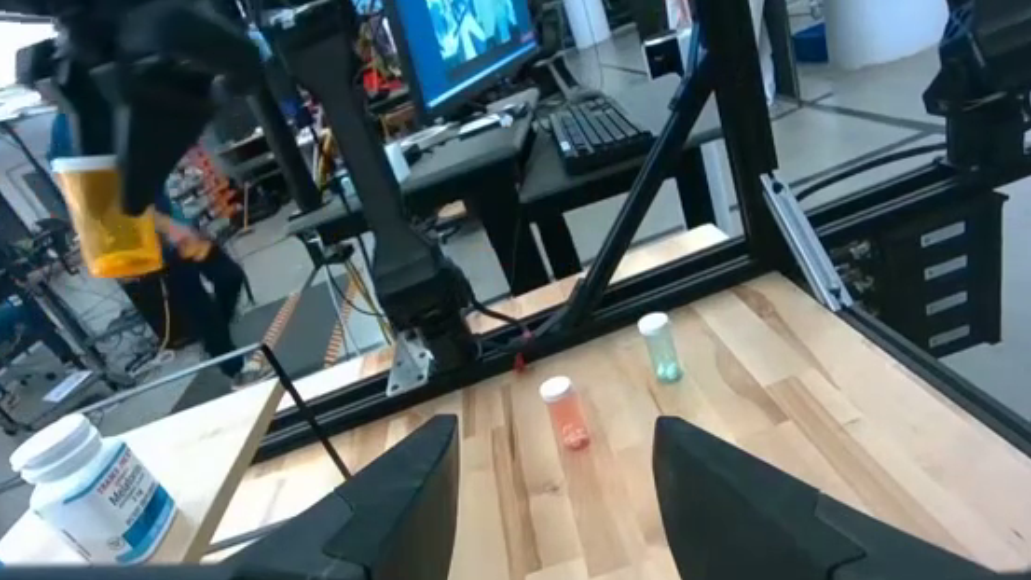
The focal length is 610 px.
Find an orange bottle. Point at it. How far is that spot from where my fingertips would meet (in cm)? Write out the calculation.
Where the fingertips would meet: at (559, 441), depth ≈ 11.0 cm
Orange bottle: at (112, 215), depth ≈ 33.1 cm
Ahead = object depth − fingertip depth = 33.1 − 11.0 = 22.1 cm
Right of the fingertips ≈ -22.6 cm
Down from the fingertips ≈ -8.6 cm
Total distance = √(ahead² + right² + down²) = √(22.1² + (-22.6)² + (-8.6)²) = 32.8 cm
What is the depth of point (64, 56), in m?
0.342
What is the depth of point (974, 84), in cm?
57.1
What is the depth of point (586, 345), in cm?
64.8
